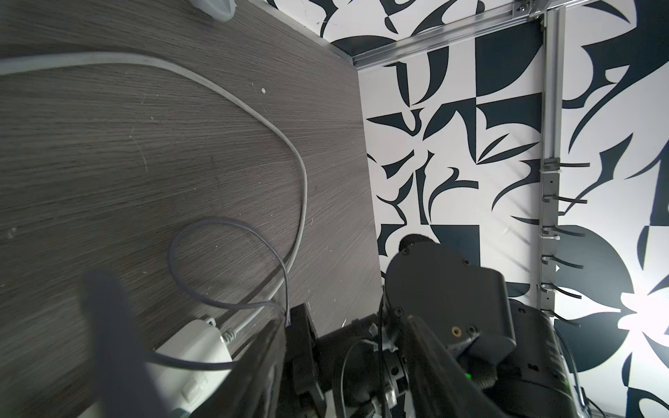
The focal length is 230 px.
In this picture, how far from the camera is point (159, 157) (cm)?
20.8 centimeters
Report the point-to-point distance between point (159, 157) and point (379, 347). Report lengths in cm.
23.6 centimeters
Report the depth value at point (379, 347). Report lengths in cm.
16.7 centimeters
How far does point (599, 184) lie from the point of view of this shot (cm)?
54.7 centimeters
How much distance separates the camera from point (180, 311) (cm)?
21.8 centimeters
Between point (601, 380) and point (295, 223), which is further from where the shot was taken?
point (601, 380)
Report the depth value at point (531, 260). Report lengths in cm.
64.8 centimeters
